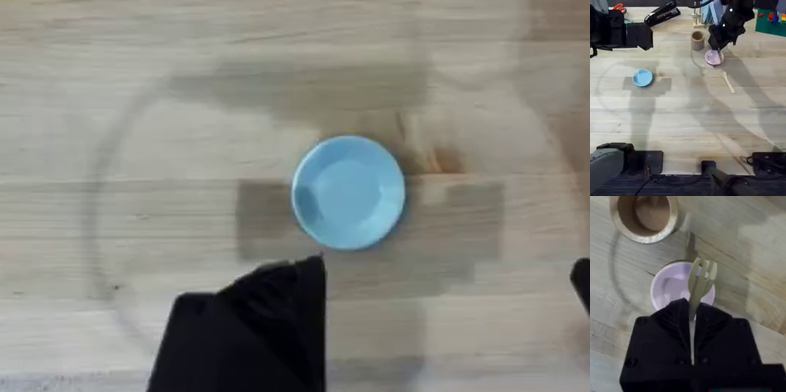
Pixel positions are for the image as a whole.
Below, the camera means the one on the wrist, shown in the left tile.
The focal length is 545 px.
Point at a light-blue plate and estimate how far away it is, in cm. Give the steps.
Location: (349, 193)
Edge pixels: (289, 193), (406, 193)
Span in pixels = 406 - 289 = 117 px
Actual span ≈ 8.2 cm
Distance from the camera = focal length * actual span / span in pixels = 545 * 8.2 / 117 = 38.2 cm
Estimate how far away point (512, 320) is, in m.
0.417
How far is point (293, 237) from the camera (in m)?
0.395
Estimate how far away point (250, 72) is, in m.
0.374
